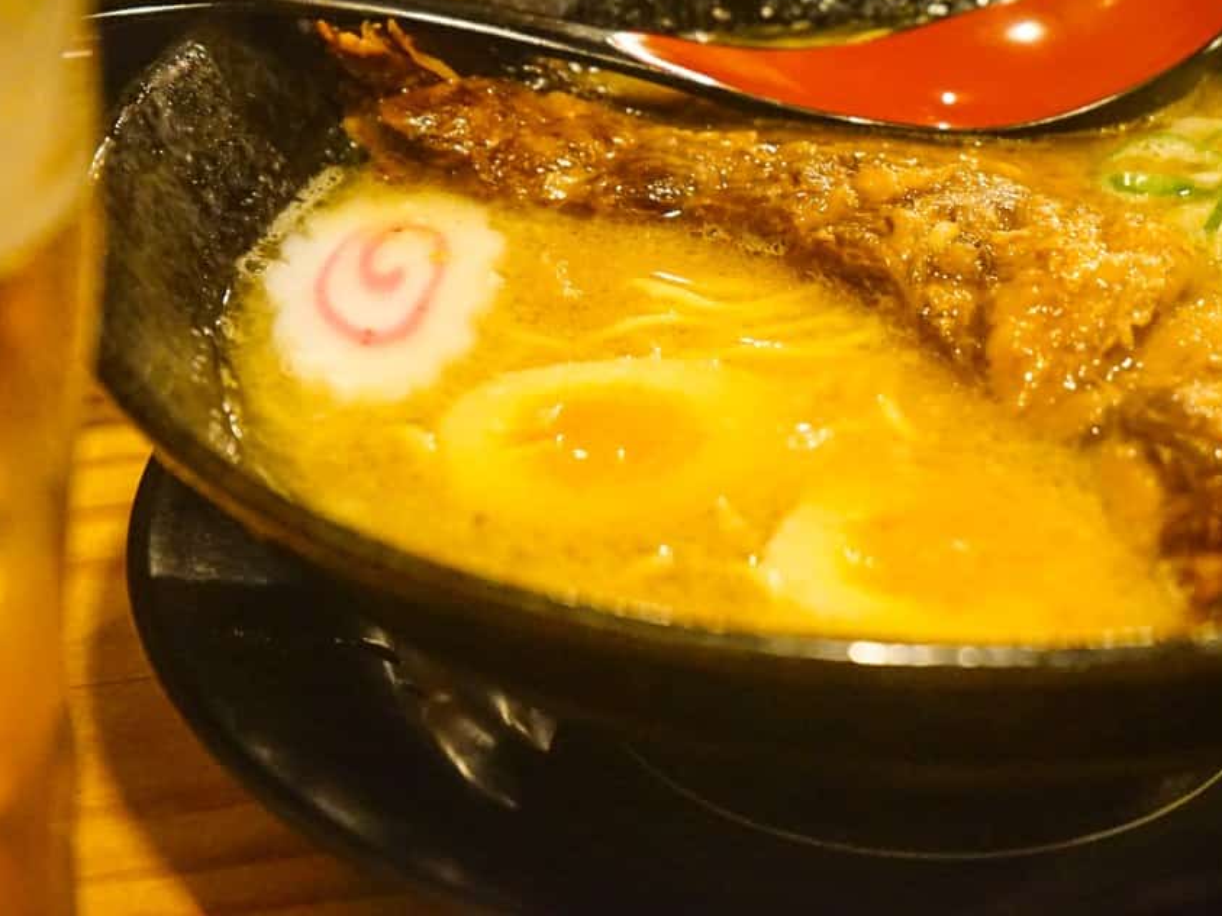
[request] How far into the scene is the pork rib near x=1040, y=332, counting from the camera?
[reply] approximately 35.5cm
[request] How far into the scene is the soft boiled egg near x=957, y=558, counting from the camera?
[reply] approximately 31.4cm
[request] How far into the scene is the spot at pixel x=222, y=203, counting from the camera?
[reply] approximately 36.6cm
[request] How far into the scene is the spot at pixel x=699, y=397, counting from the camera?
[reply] approximately 34.7cm
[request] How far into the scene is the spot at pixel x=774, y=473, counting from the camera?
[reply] approximately 33.4cm
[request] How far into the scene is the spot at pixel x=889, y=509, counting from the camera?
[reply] approximately 32.6cm
